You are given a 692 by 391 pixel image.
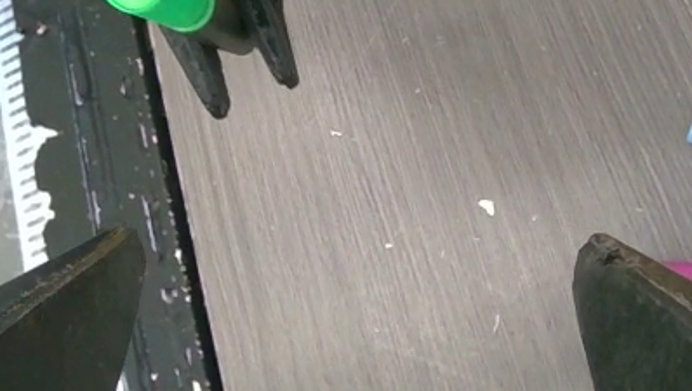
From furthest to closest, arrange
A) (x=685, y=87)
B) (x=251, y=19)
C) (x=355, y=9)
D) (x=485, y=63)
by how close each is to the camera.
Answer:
(x=355, y=9) → (x=485, y=63) → (x=685, y=87) → (x=251, y=19)

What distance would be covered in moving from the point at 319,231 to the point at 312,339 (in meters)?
0.065

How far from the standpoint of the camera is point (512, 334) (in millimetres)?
416

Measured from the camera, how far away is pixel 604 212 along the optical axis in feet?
1.333

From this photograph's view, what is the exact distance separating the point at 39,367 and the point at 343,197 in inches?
14.17

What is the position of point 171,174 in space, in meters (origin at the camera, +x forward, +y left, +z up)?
(0.518, 0.119, 0.015)

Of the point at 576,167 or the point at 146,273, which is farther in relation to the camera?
the point at 146,273

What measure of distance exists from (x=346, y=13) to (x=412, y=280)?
17.6cm

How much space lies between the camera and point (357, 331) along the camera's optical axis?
1.475ft

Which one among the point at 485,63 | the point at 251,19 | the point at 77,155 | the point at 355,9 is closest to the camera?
the point at 251,19

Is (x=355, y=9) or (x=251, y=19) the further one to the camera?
(x=355, y=9)

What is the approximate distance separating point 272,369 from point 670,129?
0.270m

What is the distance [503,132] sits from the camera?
17.04 inches

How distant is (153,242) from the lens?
1.674ft

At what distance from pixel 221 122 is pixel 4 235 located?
19.0 centimetres

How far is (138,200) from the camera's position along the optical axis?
519 mm

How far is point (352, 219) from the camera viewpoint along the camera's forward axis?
0.460 m

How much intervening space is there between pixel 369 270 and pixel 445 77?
0.125 m

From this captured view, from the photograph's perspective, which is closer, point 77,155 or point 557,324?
point 557,324

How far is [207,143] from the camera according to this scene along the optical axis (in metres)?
0.506

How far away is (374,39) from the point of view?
471mm

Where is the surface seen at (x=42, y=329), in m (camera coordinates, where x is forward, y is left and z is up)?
(0.109, 0.043, -0.019)

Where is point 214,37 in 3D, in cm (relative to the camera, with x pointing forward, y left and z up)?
(20.5, 3.6, 4.3)
